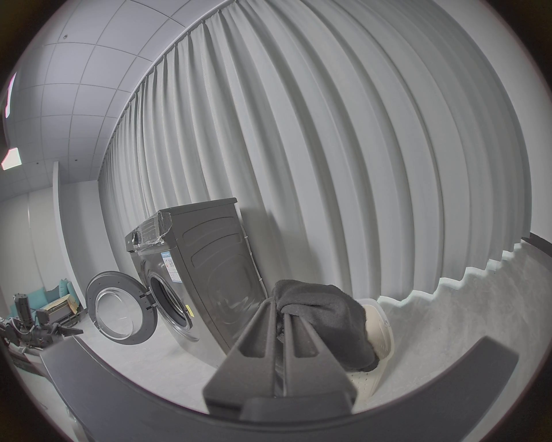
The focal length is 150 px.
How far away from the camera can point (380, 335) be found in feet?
1.146

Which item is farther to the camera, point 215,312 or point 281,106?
point 281,106

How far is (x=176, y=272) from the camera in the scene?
413 millimetres

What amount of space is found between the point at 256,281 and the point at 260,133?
31.97 inches

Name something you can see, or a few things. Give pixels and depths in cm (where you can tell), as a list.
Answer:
- basket [381,336]: 34.1 cm
- garment [328,319]

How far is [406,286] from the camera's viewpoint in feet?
2.112

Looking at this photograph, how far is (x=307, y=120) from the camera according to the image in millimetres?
680

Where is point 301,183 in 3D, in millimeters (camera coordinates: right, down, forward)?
(136, -201, 785)

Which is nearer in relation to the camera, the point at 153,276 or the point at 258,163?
the point at 153,276

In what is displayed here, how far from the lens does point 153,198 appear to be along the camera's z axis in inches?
47.69

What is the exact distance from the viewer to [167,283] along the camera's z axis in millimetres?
487

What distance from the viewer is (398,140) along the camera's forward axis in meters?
0.565

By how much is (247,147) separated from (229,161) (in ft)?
0.482

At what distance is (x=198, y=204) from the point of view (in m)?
0.537

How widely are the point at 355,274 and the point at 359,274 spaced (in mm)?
30

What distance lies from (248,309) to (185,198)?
987 millimetres

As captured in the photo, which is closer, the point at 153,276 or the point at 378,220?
the point at 153,276

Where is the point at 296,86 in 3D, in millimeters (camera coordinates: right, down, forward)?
(109, -732, 641)
